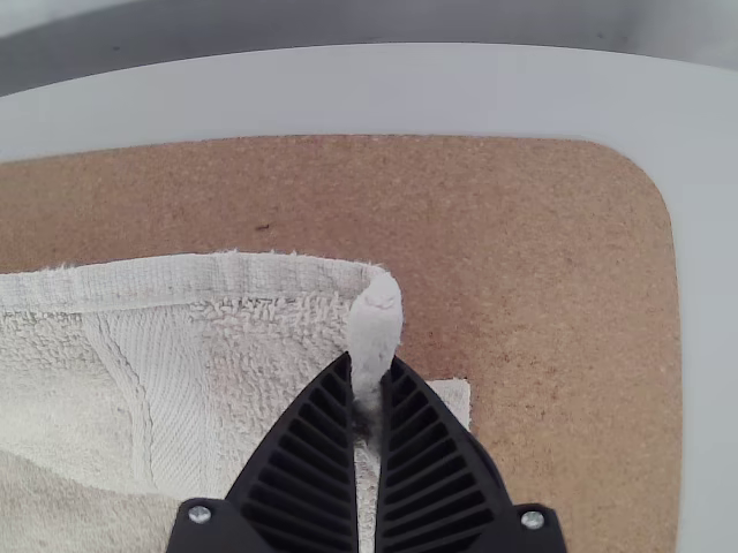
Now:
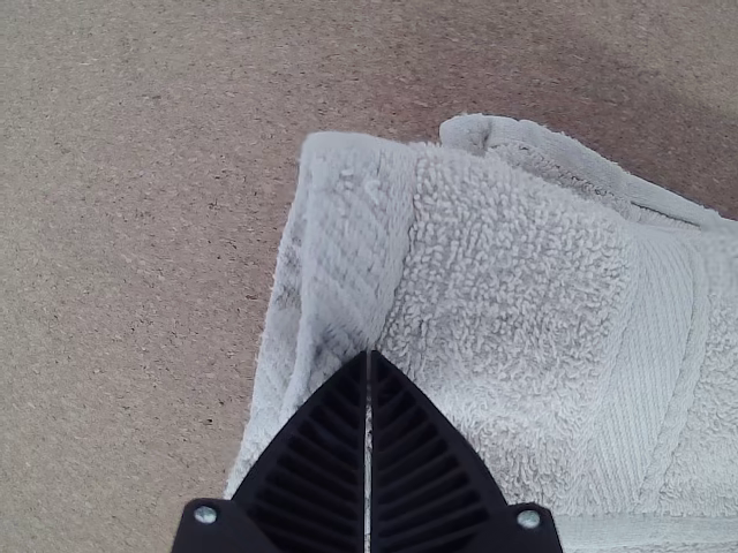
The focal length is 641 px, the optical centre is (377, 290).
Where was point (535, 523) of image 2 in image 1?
on the gripper
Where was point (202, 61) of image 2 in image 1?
out of view
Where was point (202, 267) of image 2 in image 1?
out of view
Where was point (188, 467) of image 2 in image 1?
out of view
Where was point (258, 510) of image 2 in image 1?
on the gripper
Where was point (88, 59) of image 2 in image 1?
out of view
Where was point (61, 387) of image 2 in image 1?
out of view
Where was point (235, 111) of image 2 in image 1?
out of view
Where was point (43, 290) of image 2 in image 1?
out of view
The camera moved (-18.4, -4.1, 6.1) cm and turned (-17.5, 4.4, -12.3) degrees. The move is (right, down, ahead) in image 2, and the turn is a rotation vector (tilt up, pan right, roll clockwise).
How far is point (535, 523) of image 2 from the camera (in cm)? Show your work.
Same point in image 1: it moves with the camera, so can't triangulate
Estimated depth ~ 9.4 cm
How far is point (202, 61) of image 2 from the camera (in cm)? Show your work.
Same point in image 1: out of view, so can't triangulate
Estimated depth ~ 17.3 cm
